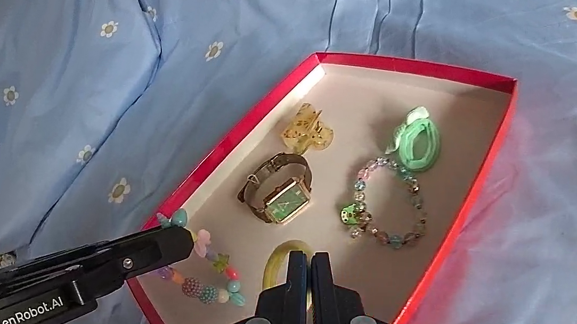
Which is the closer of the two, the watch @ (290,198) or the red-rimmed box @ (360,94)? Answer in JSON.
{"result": "watch"}

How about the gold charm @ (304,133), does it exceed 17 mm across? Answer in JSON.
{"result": true}

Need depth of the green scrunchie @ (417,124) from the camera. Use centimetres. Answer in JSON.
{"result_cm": 22.9}

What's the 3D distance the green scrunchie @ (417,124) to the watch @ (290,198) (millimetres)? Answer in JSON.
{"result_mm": 107}

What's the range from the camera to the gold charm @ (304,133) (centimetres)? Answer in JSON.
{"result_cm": 26.2}

